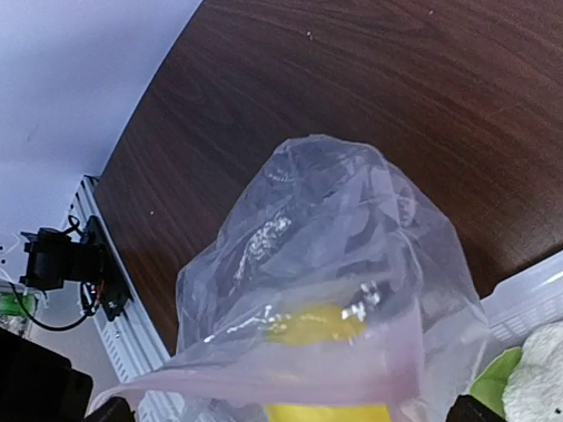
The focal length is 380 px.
Verify: the spot at pixel (x=404, y=166) has smaller depth from the camera than the spot at pixel (x=526, y=173).
Answer:
no
depth from camera for the spot at pixel (x=489, y=87)
Answer:
Roughly 27.0 centimeters from the viewpoint.
Estimate depth: the spot at pixel (x=254, y=126).
Answer:
Approximately 42.0 centimeters.
Is the spot at pixel (x=288, y=77) more in the foreground than the spot at pixel (x=179, y=56)?
Answer:
yes
